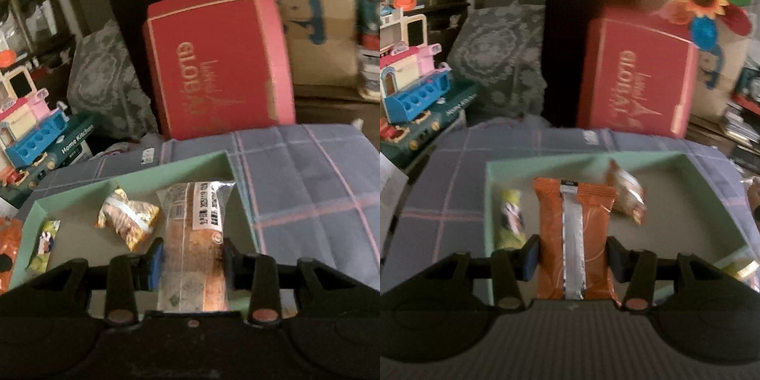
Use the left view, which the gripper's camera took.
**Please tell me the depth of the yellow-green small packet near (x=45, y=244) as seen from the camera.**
around 381 mm

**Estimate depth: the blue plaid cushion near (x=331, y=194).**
around 327 mm

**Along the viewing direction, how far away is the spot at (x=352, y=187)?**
around 324 mm

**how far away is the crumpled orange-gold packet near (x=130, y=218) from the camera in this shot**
around 348 mm

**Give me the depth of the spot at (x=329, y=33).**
around 440 mm

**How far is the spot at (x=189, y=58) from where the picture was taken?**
around 527 mm

